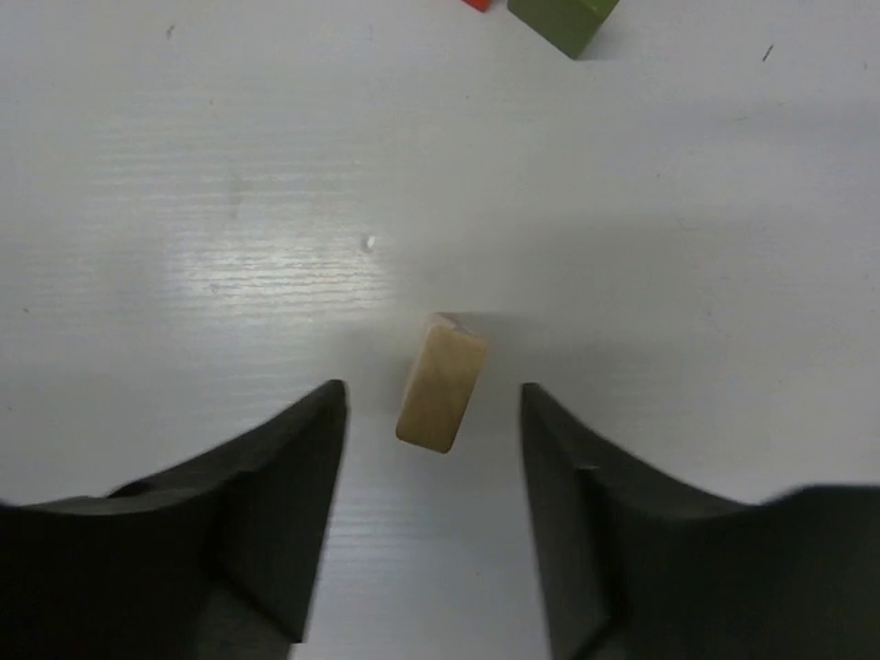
Tell me how much farther the gripper must advance to line up with the green block near column 567, row 24.
a: 42 millimetres b: 28 millimetres c: 64 millimetres d: 98 millimetres
Answer:
d
How far sideways must you move the gripper to be aligned with the pale tan block near column 444, row 374 (millimetres)?
Answer:
right: 4 millimetres
How far from the camera would you say the pale tan block near column 444, row 374 is?
a: 133 millimetres b: 293 millimetres
Answer:
a
Could you tell me how far to the left or right the green block near column 567, row 24 is from the fingers?
a: right: 41 millimetres b: left: 41 millimetres
Answer:
a
